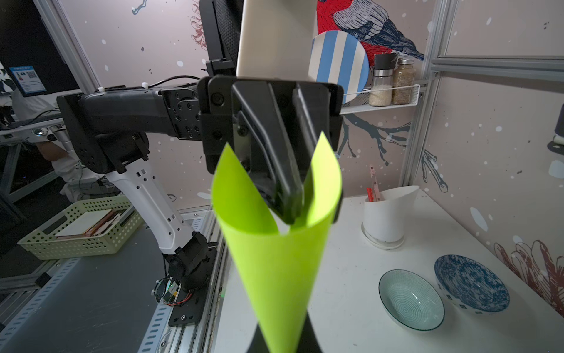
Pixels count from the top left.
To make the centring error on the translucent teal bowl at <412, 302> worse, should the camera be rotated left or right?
left
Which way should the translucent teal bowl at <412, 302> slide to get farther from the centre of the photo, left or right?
right
